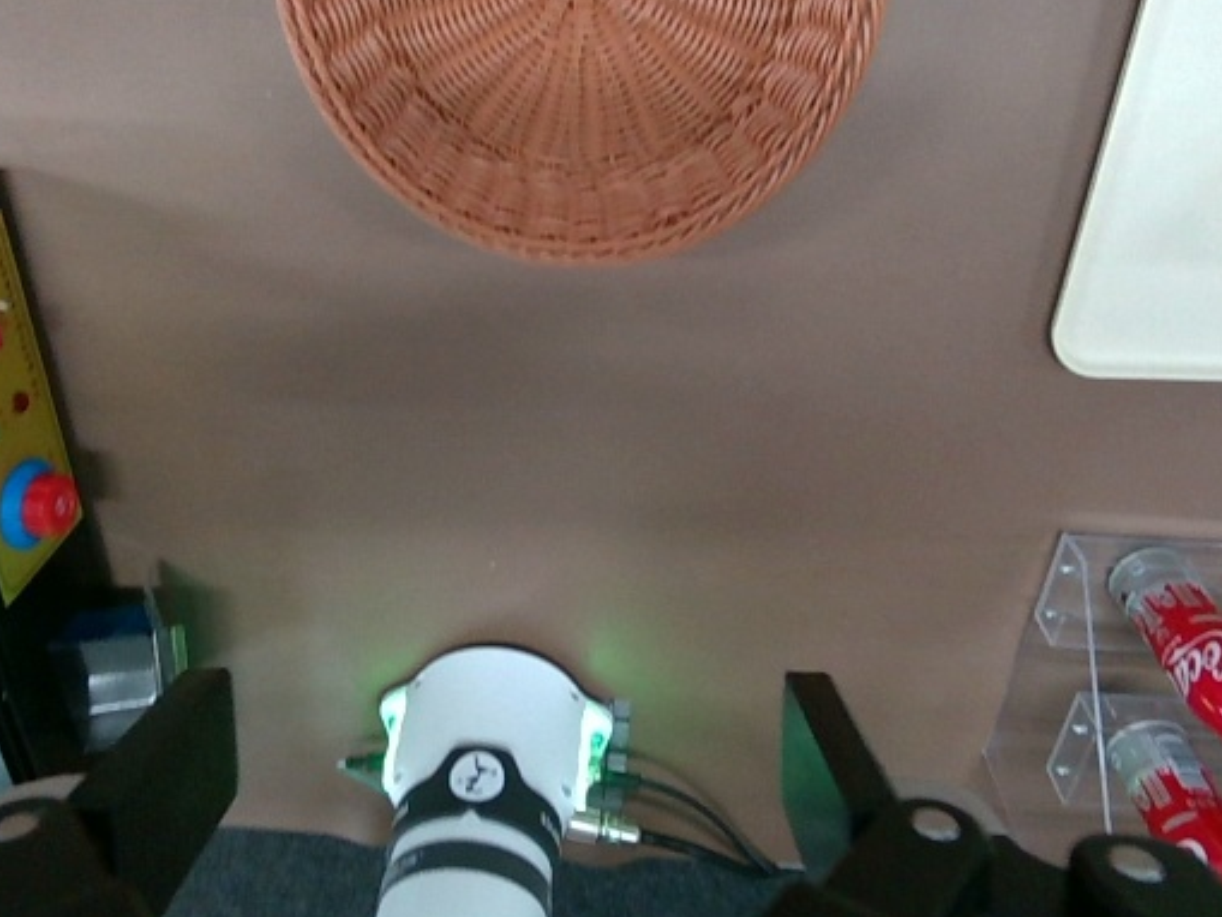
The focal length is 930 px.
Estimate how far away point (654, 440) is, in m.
0.63
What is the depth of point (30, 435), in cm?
59.5
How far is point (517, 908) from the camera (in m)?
0.56
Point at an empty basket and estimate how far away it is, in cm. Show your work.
Pixel: (582, 6)
Endpoints: (284, 31), (879, 31)
Size in pixels = 879 - 284 = 595 px
Physical size ~ 28.8 cm
Distance from the camera = focal length * physical size / size in pixels = 930 * 28.8 / 595 = 45.0 cm
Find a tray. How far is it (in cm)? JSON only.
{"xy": [1213, 159], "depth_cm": 51.5}
